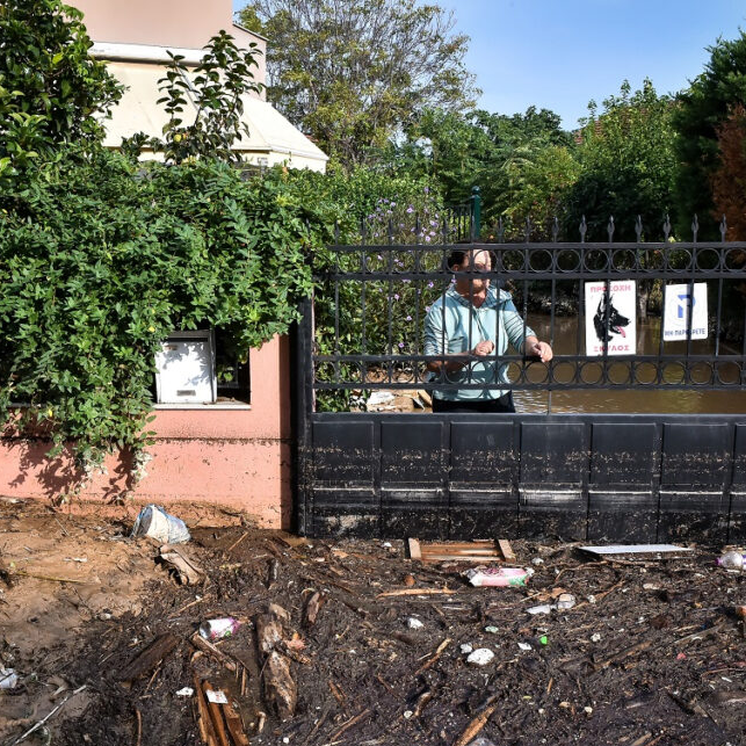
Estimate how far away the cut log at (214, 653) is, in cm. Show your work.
Endpoints: (191, 635), (237, 670)
Actual size ≈ 25.7 cm
Size in pixels = √((237 − 191)² + (670 − 635)²) = 58 px
Focal length ≈ 930 px
Depth = focal length × actual size ÷ size in pixels = 930 × 25.7 ÷ 58 = 412.1 cm
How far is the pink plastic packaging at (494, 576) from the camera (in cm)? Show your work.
Endpoints: (463, 575), (532, 575)
Actual size ≈ 36.9 cm
Size in pixels = 532 − 463 = 69 px
Depth = focal length × actual size ÷ size in pixels = 930 × 36.9 ÷ 69 = 497.3 cm
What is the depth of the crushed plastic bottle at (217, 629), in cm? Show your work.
Endpoints: (199, 631), (241, 624)
Actual size ≈ 20.1 cm
Size in pixels = √((241 − 199)² + (631 − 624)²) = 43 px
Depth = focal length × actual size ÷ size in pixels = 930 × 20.1 ÷ 43 = 434.7 cm
